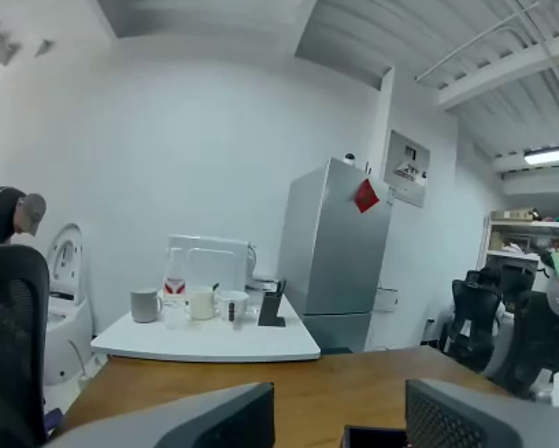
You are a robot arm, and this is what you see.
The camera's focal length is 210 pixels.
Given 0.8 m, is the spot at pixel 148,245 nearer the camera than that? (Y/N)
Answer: N
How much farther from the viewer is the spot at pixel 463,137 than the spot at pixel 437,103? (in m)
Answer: about 0.28 m
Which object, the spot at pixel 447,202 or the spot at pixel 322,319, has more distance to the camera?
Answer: the spot at pixel 447,202
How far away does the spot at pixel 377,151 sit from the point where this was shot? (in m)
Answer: about 1.58 m
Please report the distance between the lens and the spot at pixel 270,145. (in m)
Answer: about 1.60 m
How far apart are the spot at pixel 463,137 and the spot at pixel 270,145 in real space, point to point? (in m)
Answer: about 2.29 m
